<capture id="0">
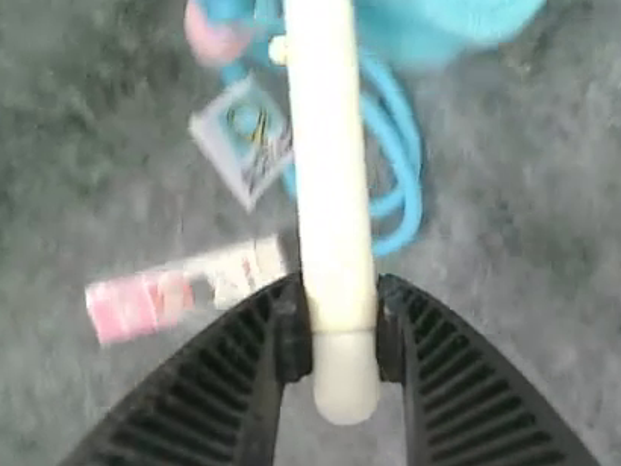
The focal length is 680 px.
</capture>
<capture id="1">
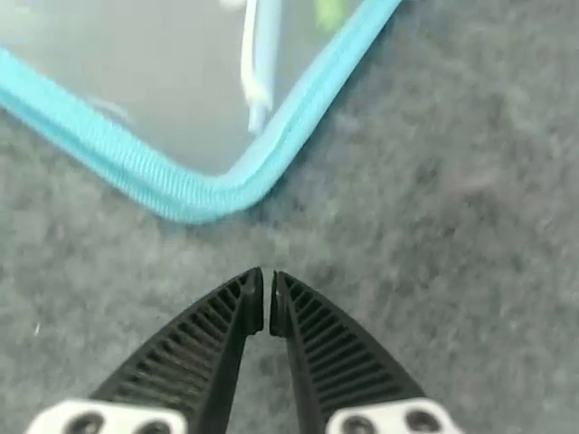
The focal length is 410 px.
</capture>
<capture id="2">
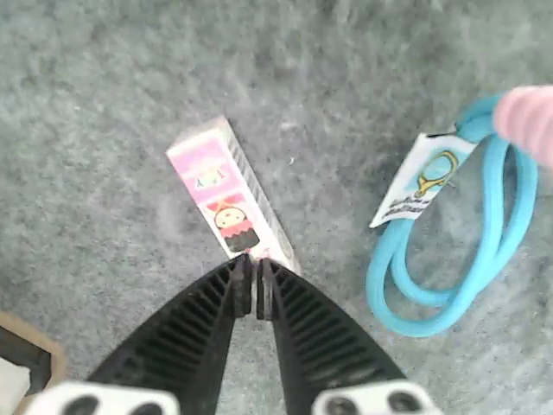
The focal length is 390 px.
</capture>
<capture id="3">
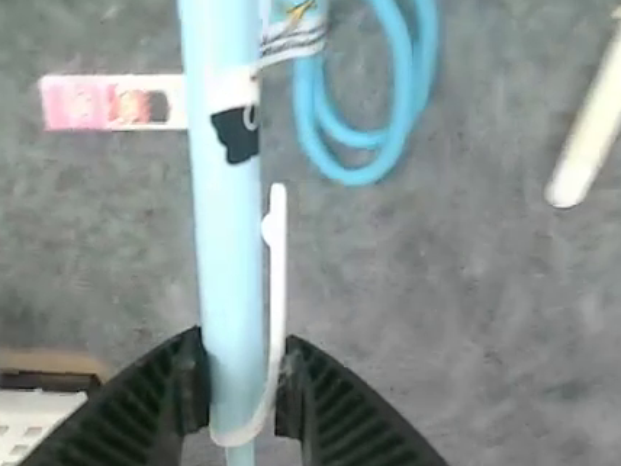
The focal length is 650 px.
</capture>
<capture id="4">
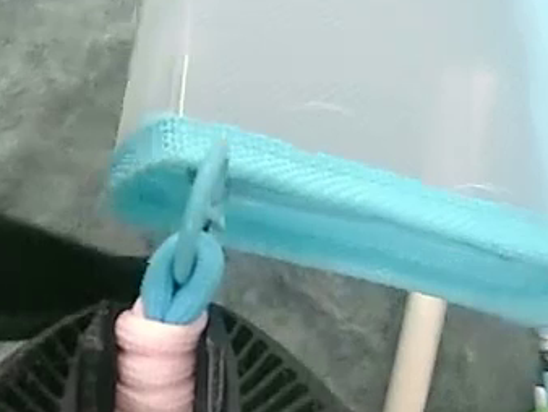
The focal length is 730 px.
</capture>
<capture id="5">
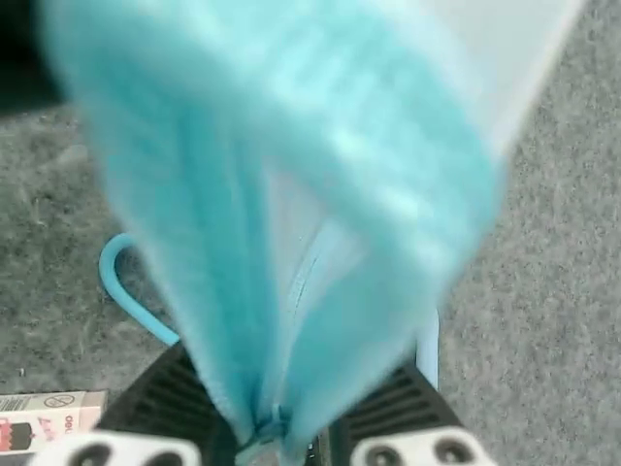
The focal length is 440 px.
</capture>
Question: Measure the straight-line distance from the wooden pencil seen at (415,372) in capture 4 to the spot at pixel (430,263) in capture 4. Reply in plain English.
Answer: Around 0.077 m, point to point.

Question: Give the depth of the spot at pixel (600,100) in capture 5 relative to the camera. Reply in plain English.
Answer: It's 0.260 m away.

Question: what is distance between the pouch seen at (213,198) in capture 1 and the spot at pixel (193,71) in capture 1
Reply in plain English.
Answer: Around 0.056 m.

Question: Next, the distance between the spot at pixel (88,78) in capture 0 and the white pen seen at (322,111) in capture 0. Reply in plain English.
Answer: approx 0.114 m

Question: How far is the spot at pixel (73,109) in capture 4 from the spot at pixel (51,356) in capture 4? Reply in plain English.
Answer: approx 0.141 m

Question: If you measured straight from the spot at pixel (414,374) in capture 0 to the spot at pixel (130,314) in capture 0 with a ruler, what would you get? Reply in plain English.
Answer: Approximately 0.126 m.

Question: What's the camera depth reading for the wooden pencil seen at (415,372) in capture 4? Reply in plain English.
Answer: I'd say 0.255 m.

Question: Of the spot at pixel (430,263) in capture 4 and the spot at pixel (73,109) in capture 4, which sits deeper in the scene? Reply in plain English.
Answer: The farther one is the spot at pixel (73,109) in capture 4.

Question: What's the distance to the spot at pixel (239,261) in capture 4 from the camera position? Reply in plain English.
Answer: The spot at pixel (239,261) in capture 4 sits about 0.248 m away.

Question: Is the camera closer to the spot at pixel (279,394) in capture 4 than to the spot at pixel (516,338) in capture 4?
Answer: Yes.

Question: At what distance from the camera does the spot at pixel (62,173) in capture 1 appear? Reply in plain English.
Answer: 0.141 m from the camera.

